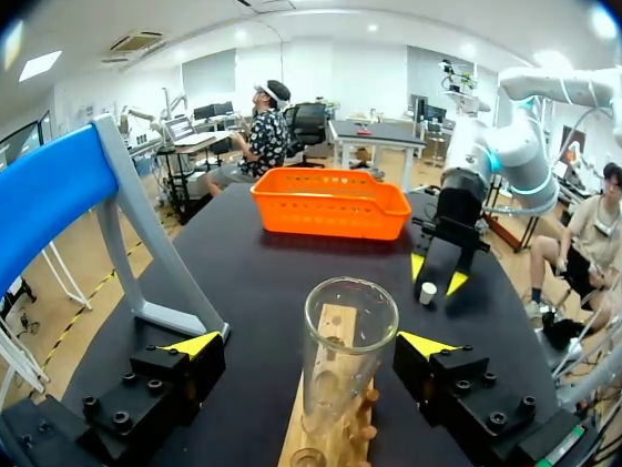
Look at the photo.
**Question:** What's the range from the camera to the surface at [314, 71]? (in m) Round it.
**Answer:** 4.1

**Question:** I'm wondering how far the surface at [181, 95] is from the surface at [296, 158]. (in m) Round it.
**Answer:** 1.9

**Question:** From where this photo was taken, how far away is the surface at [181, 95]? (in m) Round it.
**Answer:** 2.5

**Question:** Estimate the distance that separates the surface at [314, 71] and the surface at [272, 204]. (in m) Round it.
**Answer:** 5.0

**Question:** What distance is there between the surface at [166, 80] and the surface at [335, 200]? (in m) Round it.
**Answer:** 6.3

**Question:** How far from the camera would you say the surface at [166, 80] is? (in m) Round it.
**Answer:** 4.0

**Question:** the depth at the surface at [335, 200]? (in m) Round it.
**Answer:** 0.4

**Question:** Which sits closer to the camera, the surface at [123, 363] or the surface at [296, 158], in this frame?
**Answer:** surface at [123, 363]

